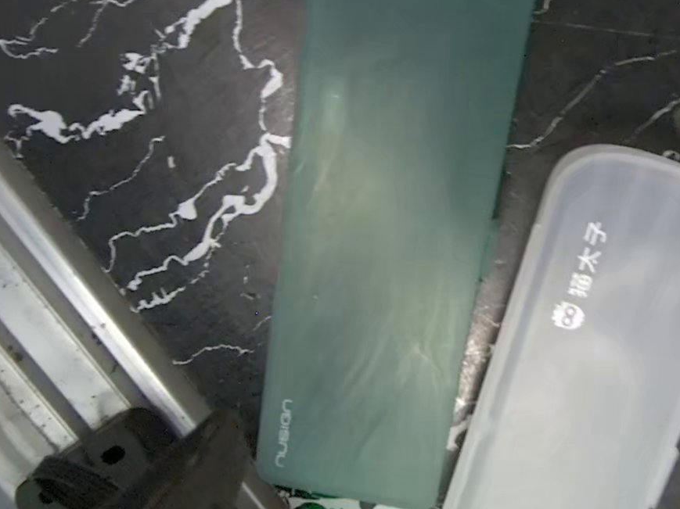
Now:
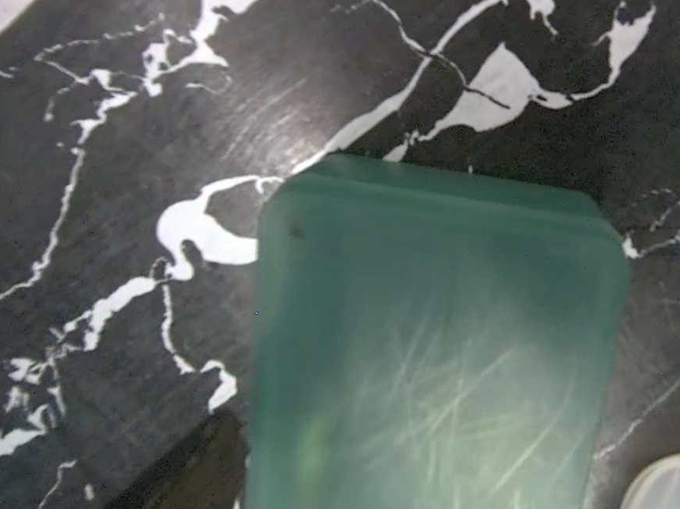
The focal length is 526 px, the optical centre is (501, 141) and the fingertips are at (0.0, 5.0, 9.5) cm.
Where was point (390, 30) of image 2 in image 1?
out of view
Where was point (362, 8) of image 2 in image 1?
out of view
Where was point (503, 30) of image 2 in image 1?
out of view
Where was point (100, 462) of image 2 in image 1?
[181, 138]
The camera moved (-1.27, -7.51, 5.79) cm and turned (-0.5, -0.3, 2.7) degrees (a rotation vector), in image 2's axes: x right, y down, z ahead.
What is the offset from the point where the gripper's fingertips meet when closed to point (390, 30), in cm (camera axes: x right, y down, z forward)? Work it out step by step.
Match in image 1: out of view, so can't triangulate
Estimated depth ≈ 11.1 cm
Right of the camera = (x - centre x) * depth / focal length = (390 - 501) * 11.1 / 526 = -2.3 cm
Down from the camera = (y - centre y) * depth / focal length = (30 - 141) * 11.1 / 526 = -2.3 cm
From the fingertips = (right, down, depth) - fingertips = (-2.3, -2.3, 11.1) - (0.0, 5.0, 9.5) = (-2.3, -7.3, 1.6) cm
Between the fingers? no
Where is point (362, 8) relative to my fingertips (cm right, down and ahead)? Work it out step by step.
Match in image 1: out of view, so can't triangulate
Estimated depth ≈ 11.0 cm
Right of the camera ≈ -2.9 cm
Down from the camera ≈ -2.6 cm
From the fingertips = (right, down, depth) - fingertips = (-2.9, -2.6, 11.0) - (0.0, 5.0, 9.5) = (-2.9, -7.6, 1.5) cm
Between the fingers? no
